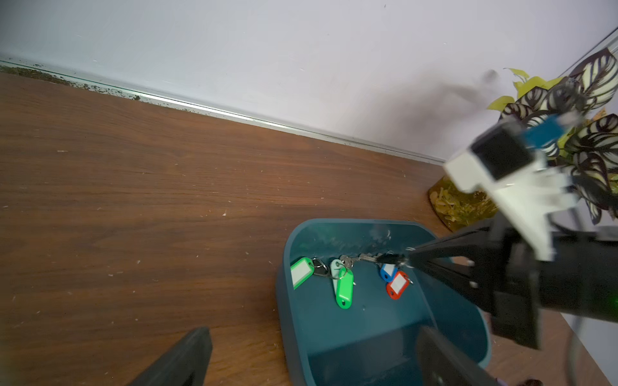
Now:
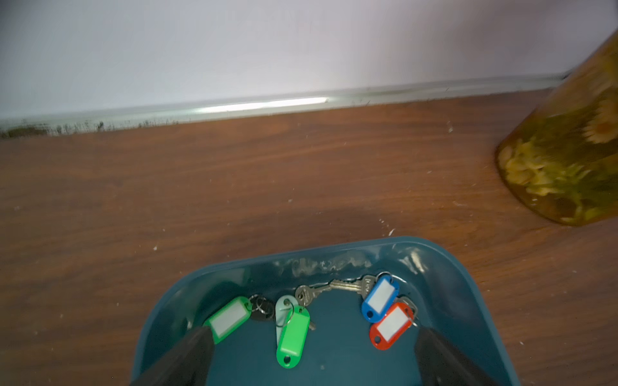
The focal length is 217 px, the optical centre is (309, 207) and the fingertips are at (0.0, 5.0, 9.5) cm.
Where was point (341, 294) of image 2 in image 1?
[366, 264]
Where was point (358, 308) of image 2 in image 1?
[377, 273]
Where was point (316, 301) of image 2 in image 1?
[353, 267]
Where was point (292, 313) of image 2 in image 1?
[342, 271]
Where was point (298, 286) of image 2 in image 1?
[341, 255]
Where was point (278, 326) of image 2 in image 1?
[335, 279]
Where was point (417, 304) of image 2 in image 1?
[409, 274]
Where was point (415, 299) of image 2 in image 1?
[408, 272]
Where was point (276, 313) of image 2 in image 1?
[331, 271]
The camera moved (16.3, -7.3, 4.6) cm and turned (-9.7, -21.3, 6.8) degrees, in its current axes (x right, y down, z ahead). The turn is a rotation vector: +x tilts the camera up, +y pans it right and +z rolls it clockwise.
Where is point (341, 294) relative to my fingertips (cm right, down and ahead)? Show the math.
Match in image 1: (366, 264)
Lens distortion: small
Without the rotation = (366, 264) rotated by (9.7, 21.3, -6.8) degrees = (469, 219)
Parallax in x = 469 − 341 = 128 px
Pixels from centre = 469 − 309 = 160 px
Depth = (focal length × move right − pixels from centre × move ahead) / parallax = (217 × 16.3 − 160 × 4.6) / 128 = (3537.1 − 736) / 128 = 2801.1 / 128 = 21.9 cm
Right of the camera ≈ 3.3 cm
Down from the camera ≈ 8.2 cm
Offset = (right, down, depth) − fingertips = (3.3, 8.2, 21.9) − (0.0, 5.0, 9.5) = (3.3, 3.2, 12.4) cm
Between the fingers? no
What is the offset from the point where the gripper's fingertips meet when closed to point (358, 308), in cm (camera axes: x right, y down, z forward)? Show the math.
Match in image 1: (377, 273)
Lens distortion: small
Without the rotation = (377, 273) rotated by (9.7, 21.3, -6.8) degrees = (485, 229)
Parallax in x = 485 − 358 = 127 px
Pixels from centre = 485 − 309 = 176 px
Depth = (focal length × move right − pixels from centre × move ahead) / parallax = (217 × 16.3 − 176 × 4.6) / 127 = (3537.1 − 809.6) / 127 = 2727.5 / 127 = 21.5 cm
Right of the camera ≈ 4.8 cm
Down from the camera ≈ 9.2 cm
Offset = (right, down, depth) − fingertips = (4.8, 9.2, 21.5) − (0.0, 5.0, 9.5) = (4.8, 4.2, 12.0) cm
Between the fingers? no
